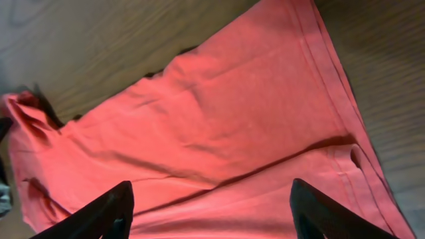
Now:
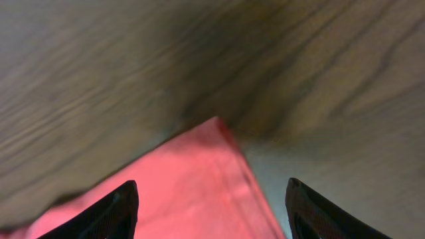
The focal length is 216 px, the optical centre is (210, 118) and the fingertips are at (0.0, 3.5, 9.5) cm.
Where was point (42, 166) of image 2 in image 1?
[169, 31]
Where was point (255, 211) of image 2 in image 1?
[322, 52]
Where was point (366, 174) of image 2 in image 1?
out of view
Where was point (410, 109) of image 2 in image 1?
out of view
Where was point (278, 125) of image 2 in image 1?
out of view
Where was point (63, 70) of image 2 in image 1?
out of view
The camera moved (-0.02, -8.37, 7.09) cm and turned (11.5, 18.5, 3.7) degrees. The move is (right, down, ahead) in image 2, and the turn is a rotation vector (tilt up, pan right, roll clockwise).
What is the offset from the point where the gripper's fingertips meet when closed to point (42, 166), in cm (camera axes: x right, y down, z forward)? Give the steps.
Match in image 1: (169, 31)
Lens distortion: small
Corrected for the turn = (169, 31) rotated by (-11.5, -18.5, -3.7) degrees = (89, 76)
Disparity in y = 76 - 166 = -90 px
Pixels from centre = 76 - 118 = -42 px
Depth = (focal length * move down - pixels from centre * move ahead) / disparity = (216 * (-8.37) - (-42) * 7.09) / (-90) = (-1807.92 - (-297.78)) / (-90) = -1510.14 / (-90) = 16.8 cm
Right of the camera ~ -13.3 cm
Down from the camera ~ 3.8 cm
From the fingertips = (right, down, depth) - fingertips = (-13.3, 3.8, 16.8) - (0.0, 3.5, 9.5) = (-13.3, 0.3, 7.3) cm
Is that point where the fingertips would close? no
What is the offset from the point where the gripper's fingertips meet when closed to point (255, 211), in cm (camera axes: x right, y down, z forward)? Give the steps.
Match in image 1: (322, 52)
Lens distortion: small
Corrected for the turn = (322, 52) rotated by (-11.5, -18.5, -3.7) degrees = (239, 98)
Disparity in y = 98 - 211 = -113 px
Pixels from centre = 98 - 118 = -20 px
Depth = (focal length * move down - pixels from centre * move ahead) / disparity = (216 * (-8.37) - (-20) * 7.09) / (-113) = (-1807.92 - (-141.8)) / (-113) = -1666.12 / (-113) = 14.7 cm
Right of the camera = (x - centre x) * depth / focal length = (255 - 210) * 14.7 / 216 = 3.1 cm
Down from the camera = (y - centre y) * depth / focal length = (211 - 118) * 14.7 / 216 = 6.3 cm
From the fingertips = (right, down, depth) - fingertips = (3.1, 6.3, 14.7) - (0.0, 3.5, 9.5) = (3.1, 2.8, 5.2) cm
Is that point where the fingertips would close? no
